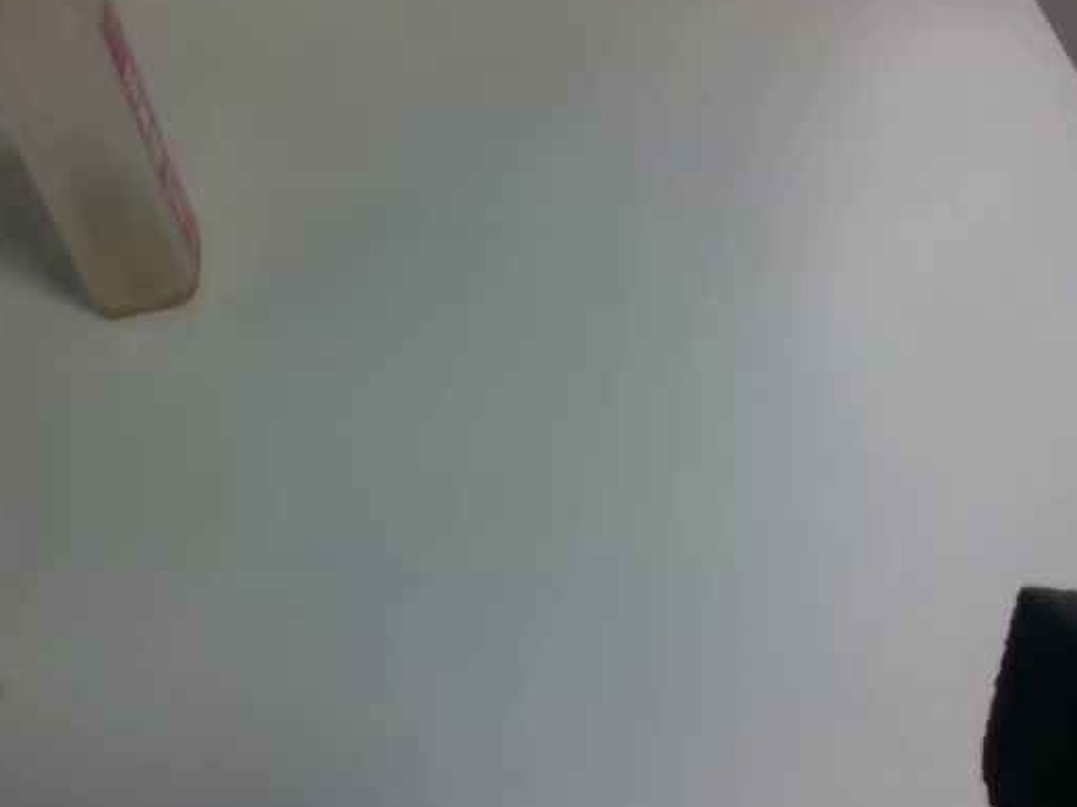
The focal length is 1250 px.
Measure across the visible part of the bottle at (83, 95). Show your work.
True span ≈ 4.4 cm
Edge pixels: (4, 125), (140, 75)
Apparent span = √((140 − 4)² + (125 − 75)²) = 145 px
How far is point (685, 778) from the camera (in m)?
0.32
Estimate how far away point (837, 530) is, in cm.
36.3
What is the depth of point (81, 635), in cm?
36.1
